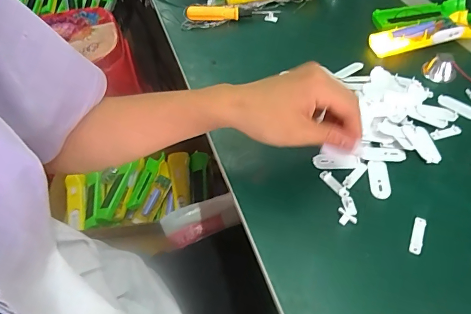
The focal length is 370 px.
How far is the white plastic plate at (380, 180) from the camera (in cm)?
38.7
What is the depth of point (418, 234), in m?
0.344
